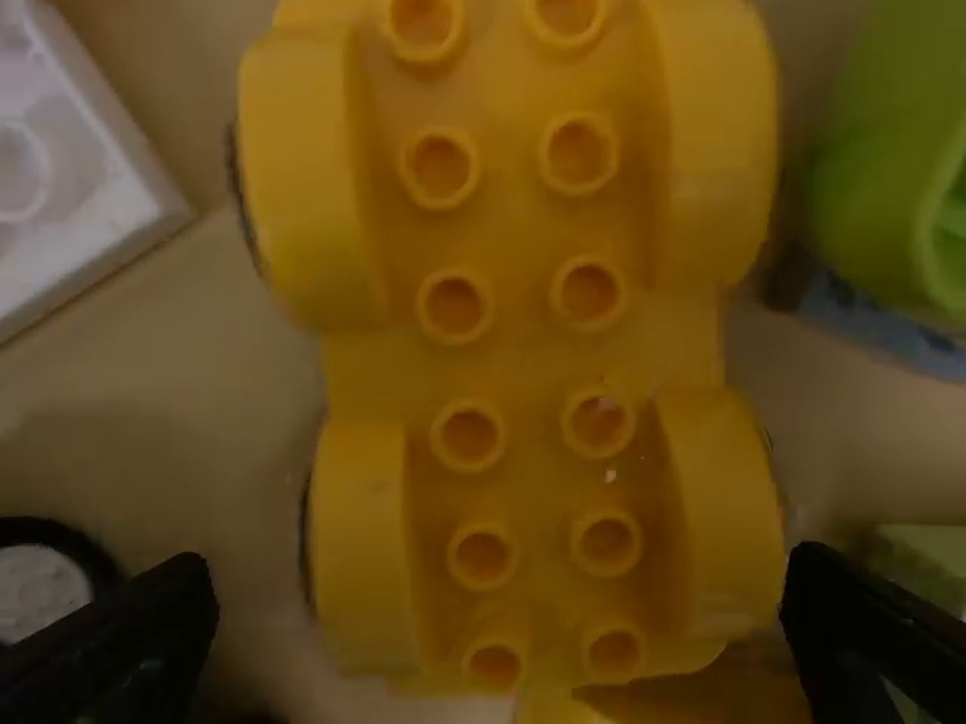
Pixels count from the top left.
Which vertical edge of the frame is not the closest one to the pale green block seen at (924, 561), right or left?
Left.
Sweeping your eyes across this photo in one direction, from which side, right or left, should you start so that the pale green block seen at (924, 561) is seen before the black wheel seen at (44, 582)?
Right.
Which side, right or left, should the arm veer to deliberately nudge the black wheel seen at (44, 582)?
Left.
